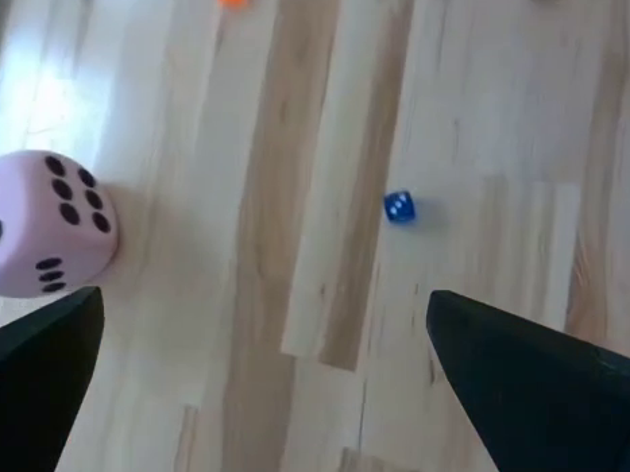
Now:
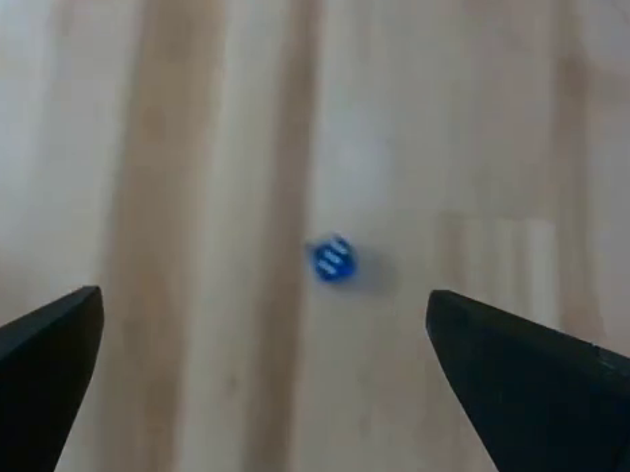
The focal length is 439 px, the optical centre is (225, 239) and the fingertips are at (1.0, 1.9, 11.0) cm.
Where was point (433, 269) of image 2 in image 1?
[477, 217]
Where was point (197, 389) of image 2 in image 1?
[299, 290]
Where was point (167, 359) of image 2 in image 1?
[281, 269]
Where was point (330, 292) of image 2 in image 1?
[398, 230]
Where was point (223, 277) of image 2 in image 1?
[323, 215]
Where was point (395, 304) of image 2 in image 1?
[446, 243]
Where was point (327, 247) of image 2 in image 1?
[397, 199]
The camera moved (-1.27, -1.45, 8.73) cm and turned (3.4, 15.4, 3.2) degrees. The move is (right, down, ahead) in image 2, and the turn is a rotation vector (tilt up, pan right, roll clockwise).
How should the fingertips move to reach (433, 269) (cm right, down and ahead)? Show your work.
Match in image 1: (477, 217)
Lens distortion: small
Corrected for the turn = (477, 217) rotated by (-3.4, -15.4, -3.2) degrees = (337, 235)
Shift in x = 337 − 433 = -96 px
Pixels from centre = 337 − 225 = 112 px
Depth = (focal length × move right − pixels from centre × move ahead) / shift = (439 × (-1.27) − 112 × 8.73) / (-96) = (-557.53 − 977.76) / (-96) = -1535.29 / (-96) = 16.0 cm
Right of the camera = (x − centre x) × depth / focal length = (433 − 225) × 16.0 / 439 = 7.6 cm
Down from the camera = (y − centre y) × depth / focal length = (269 − 239) × 16.0 / 439 = 1.1 cm
Offset = (right, down, depth) − fingertips = (7.6, 1.1, 16.0) − (1.0, 1.9, 11.0) = (6.6, -0.8, 5.0) cm
If I closed now, would that point be between the fingertips? no
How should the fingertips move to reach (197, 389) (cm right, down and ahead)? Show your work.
Match in image 1: (299, 290)
Lens distortion: small
Corrected for the turn = (299, 290) rotated by (-3.4, -15.4, -3.2) degrees = (184, 315)
Shift in y = 315 − 389 = -74 px
Pixels from centre = 315 − 239 = 76 px
Depth = (focal length × move down − pixels from centre × move ahead) / shift = (439 × (-1.45) − 76 × 8.73) / (-74) = (-636.55 − 663.48) / (-74) = -1300.03 / (-74) = 17.6 cm
Right of the camera = (x − centre x) × depth / focal length = (197 − 225) × 17.6 / 439 = -1.1 cm
Down from the camera = (y − centre y) × depth / focal length = (389 − 239) × 17.6 / 439 = 6.0 cm
Offset = (right, down, depth) − fingertips = (-1.1, 6.0, 17.6) − (1.0, 1.9, 11.0) = (-2.1, 4.1, 6.6) cm
If I closed now, would that point be between the fingertips? no
